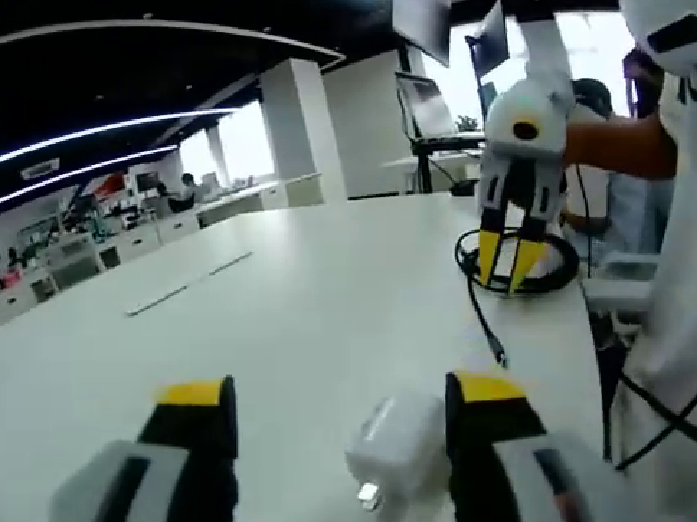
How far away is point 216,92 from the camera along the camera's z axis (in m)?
4.403

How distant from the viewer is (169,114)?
4.251 m

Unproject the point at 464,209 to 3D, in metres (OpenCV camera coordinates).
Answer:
(0.241, -0.104, 0.591)

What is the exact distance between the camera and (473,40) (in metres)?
1.315

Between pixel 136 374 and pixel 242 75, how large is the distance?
526.0cm

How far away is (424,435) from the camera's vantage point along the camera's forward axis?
0.117 metres

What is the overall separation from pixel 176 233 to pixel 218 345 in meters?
2.431

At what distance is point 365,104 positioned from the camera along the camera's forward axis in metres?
4.945

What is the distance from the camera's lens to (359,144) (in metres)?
5.285

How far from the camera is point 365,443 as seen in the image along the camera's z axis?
119mm

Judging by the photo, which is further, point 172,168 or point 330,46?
point 172,168

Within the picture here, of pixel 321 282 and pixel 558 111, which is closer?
pixel 558 111

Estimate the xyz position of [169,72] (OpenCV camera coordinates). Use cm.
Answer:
(-242.0, -251.1, 297.6)

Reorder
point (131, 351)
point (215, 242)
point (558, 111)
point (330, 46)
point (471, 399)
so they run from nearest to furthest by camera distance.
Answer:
1. point (471, 399)
2. point (558, 111)
3. point (131, 351)
4. point (215, 242)
5. point (330, 46)

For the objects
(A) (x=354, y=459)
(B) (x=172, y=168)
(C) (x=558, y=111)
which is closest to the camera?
(A) (x=354, y=459)

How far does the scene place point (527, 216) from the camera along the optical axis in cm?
23.0

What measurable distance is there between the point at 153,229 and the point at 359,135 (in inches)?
162.76

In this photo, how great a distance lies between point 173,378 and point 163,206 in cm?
356.5

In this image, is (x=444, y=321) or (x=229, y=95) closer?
(x=444, y=321)

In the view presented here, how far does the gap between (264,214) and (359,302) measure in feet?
2.804

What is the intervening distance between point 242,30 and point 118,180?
395.7cm

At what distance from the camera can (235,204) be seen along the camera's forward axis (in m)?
3.114

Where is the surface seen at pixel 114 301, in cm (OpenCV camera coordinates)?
(-48.1, 9.5, 48.7)
